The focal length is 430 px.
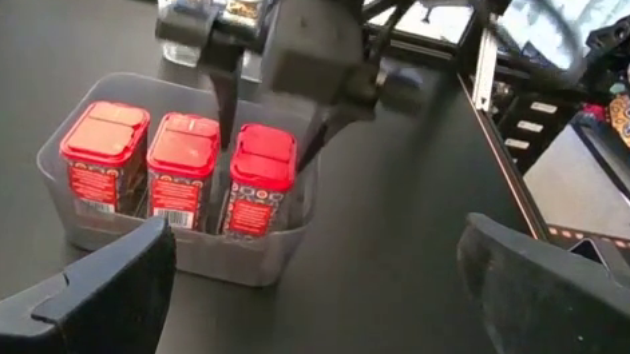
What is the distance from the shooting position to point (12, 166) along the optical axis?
364 mm

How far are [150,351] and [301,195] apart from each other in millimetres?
288

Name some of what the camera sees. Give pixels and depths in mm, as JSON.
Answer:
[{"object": "end red can", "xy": [262, 172], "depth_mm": 319}, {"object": "dark bin", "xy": [248, 257], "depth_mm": 316}]

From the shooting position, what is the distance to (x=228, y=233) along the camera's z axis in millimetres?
350

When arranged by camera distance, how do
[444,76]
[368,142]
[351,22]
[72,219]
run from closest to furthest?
[351,22] → [72,219] → [368,142] → [444,76]

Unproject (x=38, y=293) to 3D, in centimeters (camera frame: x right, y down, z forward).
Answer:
(-4.3, 1.8, 6.3)

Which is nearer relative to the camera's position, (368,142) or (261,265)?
(261,265)

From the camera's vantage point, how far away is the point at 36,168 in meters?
0.370

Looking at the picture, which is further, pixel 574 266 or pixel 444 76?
pixel 444 76

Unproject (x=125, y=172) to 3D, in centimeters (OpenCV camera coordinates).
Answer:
(-13.8, -0.3, 30.3)

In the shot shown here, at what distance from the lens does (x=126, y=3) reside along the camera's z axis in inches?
24.84

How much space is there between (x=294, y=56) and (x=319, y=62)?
0.013m

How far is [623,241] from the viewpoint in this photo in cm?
200.2

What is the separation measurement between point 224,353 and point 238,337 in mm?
16

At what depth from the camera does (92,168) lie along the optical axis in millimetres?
291

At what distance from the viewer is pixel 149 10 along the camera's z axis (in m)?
0.636

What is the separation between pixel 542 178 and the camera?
7.199 feet

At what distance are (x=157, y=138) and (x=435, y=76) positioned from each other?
0.527m
